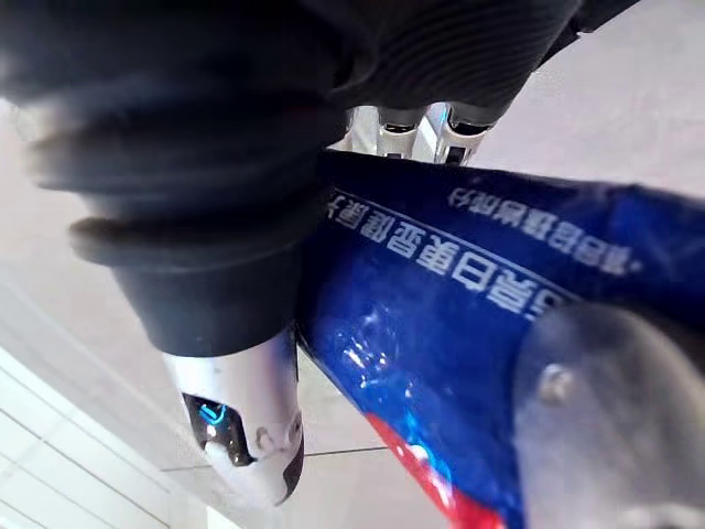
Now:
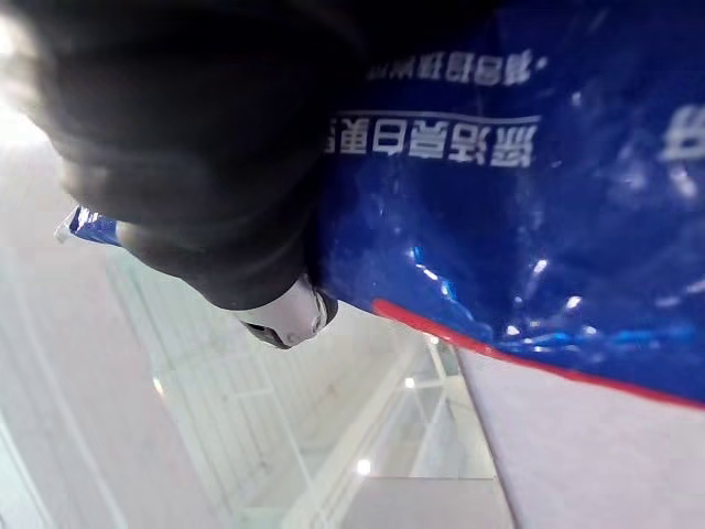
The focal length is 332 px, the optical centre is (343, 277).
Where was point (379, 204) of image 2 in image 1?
moved
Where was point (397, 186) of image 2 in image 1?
moved
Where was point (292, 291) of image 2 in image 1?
moved
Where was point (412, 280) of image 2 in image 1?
moved
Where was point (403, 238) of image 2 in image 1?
moved
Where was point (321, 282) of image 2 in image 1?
on the gripper
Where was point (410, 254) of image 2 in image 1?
moved
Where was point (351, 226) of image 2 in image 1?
moved
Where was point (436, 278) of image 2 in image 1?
moved
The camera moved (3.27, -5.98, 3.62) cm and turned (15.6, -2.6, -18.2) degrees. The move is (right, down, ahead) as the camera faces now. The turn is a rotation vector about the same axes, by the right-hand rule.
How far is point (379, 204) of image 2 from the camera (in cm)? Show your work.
In image 1: it moved, so can't triangulate
Estimated depth: about 6.5 cm
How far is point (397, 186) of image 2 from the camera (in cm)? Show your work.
In image 1: it moved, so can't triangulate
Estimated depth: about 6.2 cm
